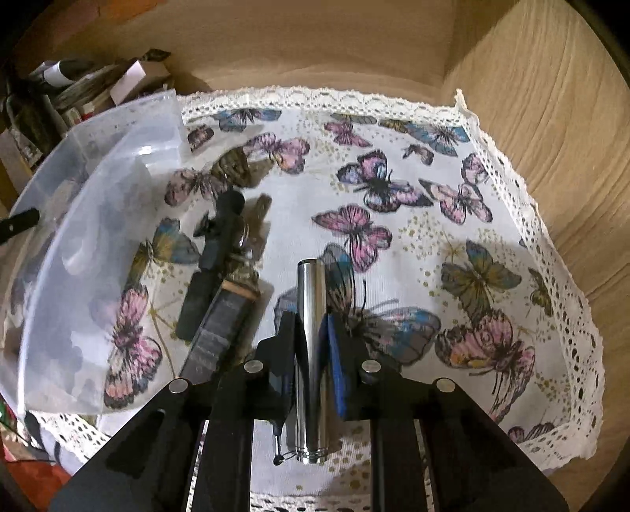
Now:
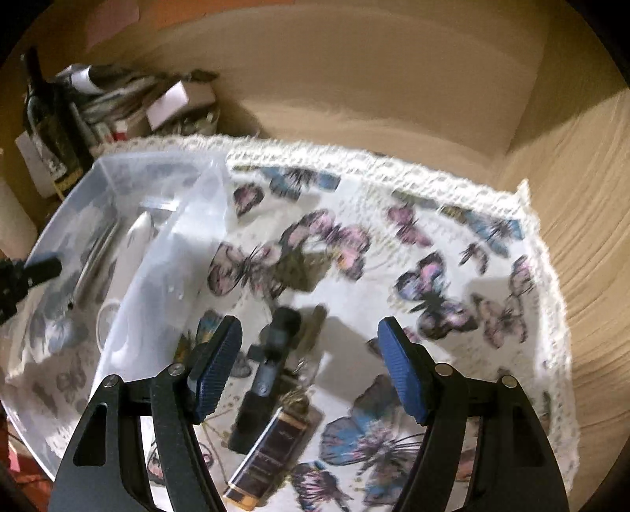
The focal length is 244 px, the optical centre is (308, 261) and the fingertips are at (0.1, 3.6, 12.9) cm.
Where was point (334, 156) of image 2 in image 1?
[274, 95]
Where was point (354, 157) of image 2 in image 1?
[292, 93]
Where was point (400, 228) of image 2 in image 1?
[338, 135]
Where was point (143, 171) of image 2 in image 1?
[108, 128]
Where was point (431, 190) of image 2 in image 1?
[368, 109]
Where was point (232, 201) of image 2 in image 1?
[186, 140]
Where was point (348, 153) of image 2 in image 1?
[286, 90]
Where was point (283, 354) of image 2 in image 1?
[226, 228]
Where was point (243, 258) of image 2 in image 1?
[195, 174]
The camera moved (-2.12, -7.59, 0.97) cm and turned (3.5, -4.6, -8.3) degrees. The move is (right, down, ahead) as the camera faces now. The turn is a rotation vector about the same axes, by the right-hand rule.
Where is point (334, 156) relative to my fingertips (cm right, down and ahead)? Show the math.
Same point in image 1: (274, 95)
Lens distortion: too large to triangulate
Depth by eye ≈ 25.1 cm
Right of the camera ≈ 2.8 cm
Down from the camera ≈ -11.5 cm
Offset = (right, down, depth) − fingertips = (2.8, -11.5, 25.1) − (0.1, 3.6, 12.9) = (2.7, -15.1, 12.2) cm
Is that point where the fingertips would close? no
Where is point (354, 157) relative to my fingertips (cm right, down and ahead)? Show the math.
Same point in image 1: (292, 93)
Lens distortion: too large to triangulate
Depth by eye ≈ 24.8 cm
Right of the camera ≈ 5.0 cm
Down from the camera ≈ -11.4 cm
Offset = (right, down, depth) − fingertips = (5.0, -11.4, 24.8) − (0.1, 3.6, 12.9) = (4.9, -15.0, 11.9) cm
Is that point where the fingertips would close? no
